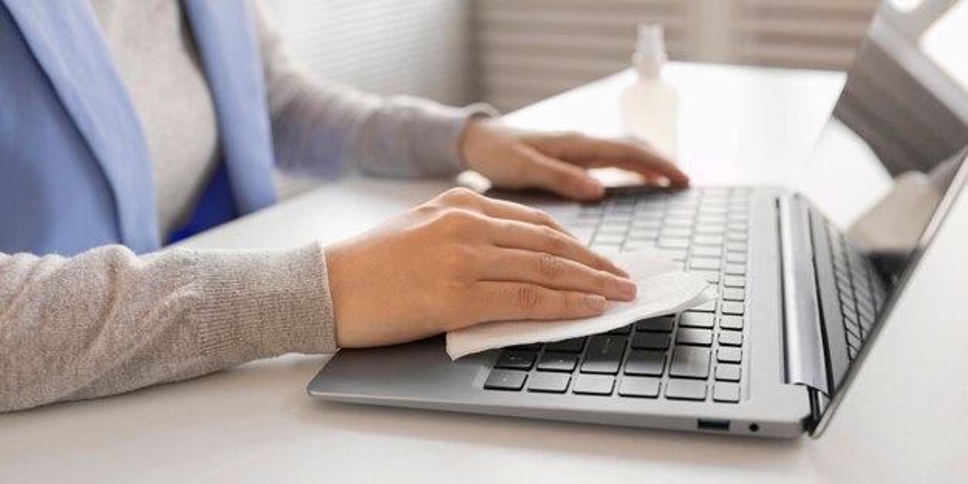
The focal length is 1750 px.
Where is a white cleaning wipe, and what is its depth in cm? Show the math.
Location: (617, 314)
Edge pixels: (447, 351), (701, 277)
Size in the image = sqrt((701 - 447)**2 + (351 - 277)**2) = 265 px
Actual size ~ 16.1 cm
Depth = focal length * actual size / size in the image = 1750 * 16.1 / 265 = 106.3 cm
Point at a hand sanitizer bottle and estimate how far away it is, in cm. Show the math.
Location: (651, 96)
Edge pixels: (644, 23), (659, 153)
Size in the image = sqrt((659 - 644)**2 + (153 - 23)**2) = 131 px
Actual size ~ 11.2 cm
Depth = focal length * actual size / size in the image = 1750 * 11.2 / 131 = 149.6 cm
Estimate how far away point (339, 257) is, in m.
1.084
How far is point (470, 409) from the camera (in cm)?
99.6
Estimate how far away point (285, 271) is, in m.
1.078
